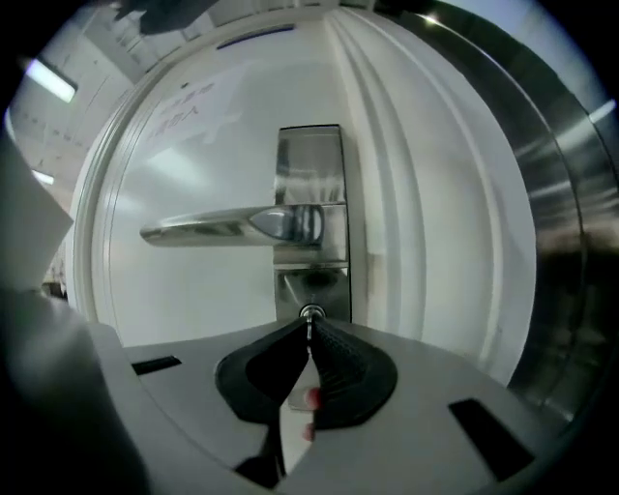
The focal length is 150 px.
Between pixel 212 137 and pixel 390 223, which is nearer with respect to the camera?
pixel 390 223

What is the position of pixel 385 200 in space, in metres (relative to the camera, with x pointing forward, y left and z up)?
(0.098, -0.055, 0.034)

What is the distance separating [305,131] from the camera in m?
0.134

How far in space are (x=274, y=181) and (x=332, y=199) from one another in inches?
2.47

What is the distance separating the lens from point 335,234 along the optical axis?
0.116 m

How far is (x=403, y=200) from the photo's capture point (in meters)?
0.095

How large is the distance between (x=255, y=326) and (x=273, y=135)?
209 mm

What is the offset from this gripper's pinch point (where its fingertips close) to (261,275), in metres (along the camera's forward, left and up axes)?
(0.027, 0.040, 0.027)

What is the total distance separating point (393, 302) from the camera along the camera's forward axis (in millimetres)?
93

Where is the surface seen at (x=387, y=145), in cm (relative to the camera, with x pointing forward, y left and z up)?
(9.9, -6.4, 8.5)

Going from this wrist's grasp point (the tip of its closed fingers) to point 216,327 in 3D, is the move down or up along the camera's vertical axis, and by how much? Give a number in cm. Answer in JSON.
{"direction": "down", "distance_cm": 3.6}

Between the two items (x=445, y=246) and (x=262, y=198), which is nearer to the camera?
(x=445, y=246)

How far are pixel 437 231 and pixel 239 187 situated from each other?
0.185 meters

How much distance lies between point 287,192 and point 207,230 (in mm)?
80

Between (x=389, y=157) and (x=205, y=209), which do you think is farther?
(x=205, y=209)

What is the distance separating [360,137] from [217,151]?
0.172 meters

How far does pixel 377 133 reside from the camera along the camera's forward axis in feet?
0.332

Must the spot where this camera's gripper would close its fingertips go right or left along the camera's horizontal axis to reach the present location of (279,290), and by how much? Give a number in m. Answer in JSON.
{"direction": "left", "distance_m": 0.020}

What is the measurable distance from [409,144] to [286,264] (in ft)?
0.478

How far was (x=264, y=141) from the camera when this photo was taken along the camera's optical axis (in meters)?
0.142

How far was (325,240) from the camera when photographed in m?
0.117

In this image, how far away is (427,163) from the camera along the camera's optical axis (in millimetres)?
89

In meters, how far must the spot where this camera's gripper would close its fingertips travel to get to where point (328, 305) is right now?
0.024

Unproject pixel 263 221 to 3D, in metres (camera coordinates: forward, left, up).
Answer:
(0.065, 0.022, 0.012)

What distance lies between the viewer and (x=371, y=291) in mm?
115
